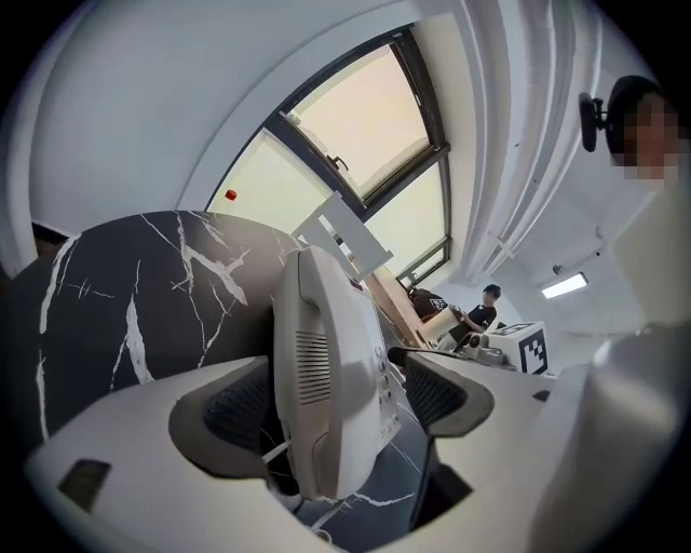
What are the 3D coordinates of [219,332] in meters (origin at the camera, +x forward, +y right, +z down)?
(0.111, -0.100, 0.046)

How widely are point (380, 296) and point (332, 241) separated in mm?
293

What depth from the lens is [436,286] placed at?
303.6cm

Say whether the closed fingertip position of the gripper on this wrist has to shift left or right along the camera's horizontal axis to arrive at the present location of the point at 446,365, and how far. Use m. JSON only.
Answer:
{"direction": "right", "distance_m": 0.036}

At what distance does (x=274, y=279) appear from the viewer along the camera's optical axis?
213 mm

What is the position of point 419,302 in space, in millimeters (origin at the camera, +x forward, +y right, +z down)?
(1084, 540, 196)

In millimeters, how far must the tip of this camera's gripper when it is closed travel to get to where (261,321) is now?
100

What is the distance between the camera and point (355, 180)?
1046 mm

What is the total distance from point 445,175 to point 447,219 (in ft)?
2.529

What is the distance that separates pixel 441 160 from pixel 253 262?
162.1 cm

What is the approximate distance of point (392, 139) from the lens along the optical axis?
2.904ft

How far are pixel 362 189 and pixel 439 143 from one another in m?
0.715

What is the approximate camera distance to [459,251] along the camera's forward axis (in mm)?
2262

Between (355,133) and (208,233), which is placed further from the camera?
(355,133)

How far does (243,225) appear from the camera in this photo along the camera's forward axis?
230 mm

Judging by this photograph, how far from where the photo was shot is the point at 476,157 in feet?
2.596

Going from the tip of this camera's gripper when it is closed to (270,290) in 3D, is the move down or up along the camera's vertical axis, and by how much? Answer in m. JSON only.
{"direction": "up", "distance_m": 0.035}

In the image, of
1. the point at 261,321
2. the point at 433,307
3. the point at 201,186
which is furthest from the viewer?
the point at 433,307

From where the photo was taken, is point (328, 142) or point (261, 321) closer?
point (261, 321)

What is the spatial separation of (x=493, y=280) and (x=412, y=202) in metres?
3.209

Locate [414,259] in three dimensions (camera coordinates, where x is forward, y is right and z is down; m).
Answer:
(2.387, 1.093, -0.240)

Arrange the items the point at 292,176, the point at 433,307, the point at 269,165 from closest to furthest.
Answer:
the point at 269,165
the point at 292,176
the point at 433,307

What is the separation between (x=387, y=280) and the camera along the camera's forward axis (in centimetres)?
88.5

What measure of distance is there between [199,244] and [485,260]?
302.8 cm

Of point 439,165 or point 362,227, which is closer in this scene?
point 362,227

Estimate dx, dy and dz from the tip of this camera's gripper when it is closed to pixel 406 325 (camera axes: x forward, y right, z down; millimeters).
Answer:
(457, 227, 133)

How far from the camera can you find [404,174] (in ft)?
3.432
